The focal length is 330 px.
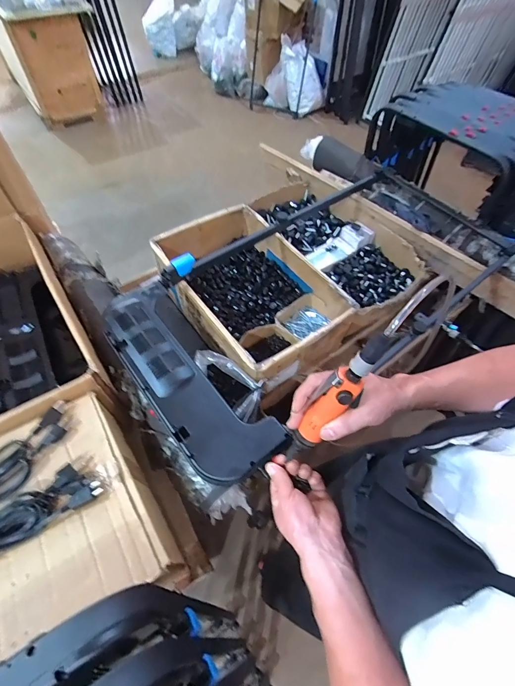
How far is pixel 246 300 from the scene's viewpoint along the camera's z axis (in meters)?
1.01

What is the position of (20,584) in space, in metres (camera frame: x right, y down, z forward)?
(-0.341, 0.347, 0.474)

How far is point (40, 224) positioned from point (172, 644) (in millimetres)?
990

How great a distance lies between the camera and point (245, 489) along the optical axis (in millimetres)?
839

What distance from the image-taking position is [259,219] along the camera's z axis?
101.5 centimetres

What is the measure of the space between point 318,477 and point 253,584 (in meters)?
0.97

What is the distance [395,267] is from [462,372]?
0.71m

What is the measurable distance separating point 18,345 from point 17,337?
0.071 ft

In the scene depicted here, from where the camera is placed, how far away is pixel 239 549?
3.973 feet

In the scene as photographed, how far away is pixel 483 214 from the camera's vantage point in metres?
1.00

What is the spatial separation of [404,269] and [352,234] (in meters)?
0.20

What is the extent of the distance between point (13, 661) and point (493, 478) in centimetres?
49.0

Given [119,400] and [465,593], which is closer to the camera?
[465,593]

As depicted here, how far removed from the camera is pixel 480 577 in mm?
235

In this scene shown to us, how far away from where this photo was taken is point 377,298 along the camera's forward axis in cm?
100.7

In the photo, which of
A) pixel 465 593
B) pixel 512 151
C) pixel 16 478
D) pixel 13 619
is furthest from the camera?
pixel 512 151

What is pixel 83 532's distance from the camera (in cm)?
51.1

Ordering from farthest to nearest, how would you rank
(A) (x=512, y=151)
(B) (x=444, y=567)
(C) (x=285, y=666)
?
(C) (x=285, y=666) → (A) (x=512, y=151) → (B) (x=444, y=567)

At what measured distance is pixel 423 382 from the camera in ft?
1.47

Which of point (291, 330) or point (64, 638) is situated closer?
point (64, 638)

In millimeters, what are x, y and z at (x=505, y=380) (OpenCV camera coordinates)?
(332, 51, 441)

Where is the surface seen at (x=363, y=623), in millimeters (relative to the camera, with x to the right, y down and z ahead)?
(121, 320, 376)
